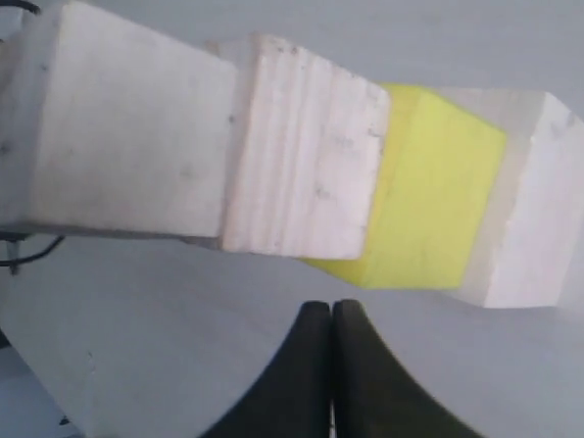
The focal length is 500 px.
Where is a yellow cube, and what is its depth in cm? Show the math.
Position in the image: (443, 152)
Opposite edges: (376, 287), (457, 106)
Apparent size = sqrt((457 - 376)^2 + (287 - 106)^2) = 198 px
Physical size ≈ 6.1 cm
Depth = focal length * physical size / apparent size = 500 * 6.1 / 198 = 15.4 cm
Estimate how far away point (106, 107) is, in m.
0.094
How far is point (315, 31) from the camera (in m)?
0.374
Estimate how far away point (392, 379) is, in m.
0.082
